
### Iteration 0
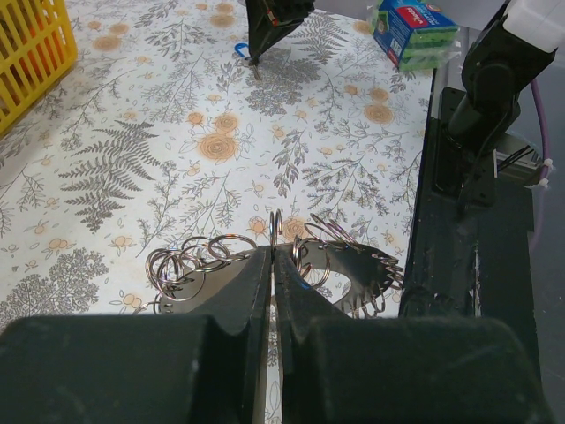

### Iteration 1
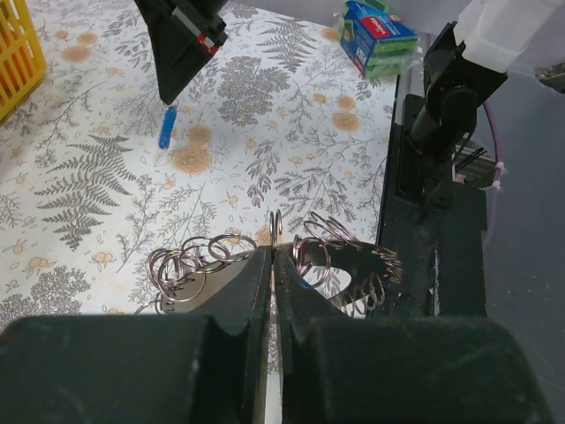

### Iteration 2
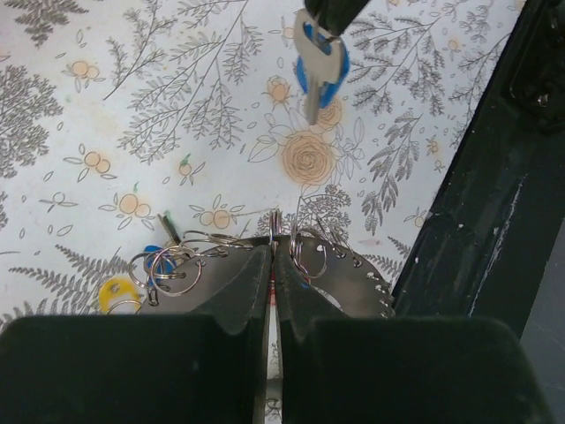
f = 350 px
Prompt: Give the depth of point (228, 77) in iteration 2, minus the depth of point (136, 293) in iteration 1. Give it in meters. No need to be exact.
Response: -0.08

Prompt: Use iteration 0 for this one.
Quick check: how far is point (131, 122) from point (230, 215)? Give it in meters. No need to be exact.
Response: 0.18

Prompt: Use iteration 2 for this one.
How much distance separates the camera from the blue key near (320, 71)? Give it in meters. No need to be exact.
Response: 0.12

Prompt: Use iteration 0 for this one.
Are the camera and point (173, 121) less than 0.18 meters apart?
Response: No

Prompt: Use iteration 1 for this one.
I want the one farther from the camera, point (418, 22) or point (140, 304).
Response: point (418, 22)

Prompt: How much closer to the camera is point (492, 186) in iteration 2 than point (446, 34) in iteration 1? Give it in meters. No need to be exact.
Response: 0.08

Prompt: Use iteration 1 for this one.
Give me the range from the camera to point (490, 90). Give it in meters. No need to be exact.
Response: 0.36

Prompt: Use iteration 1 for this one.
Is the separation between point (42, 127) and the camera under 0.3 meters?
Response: No

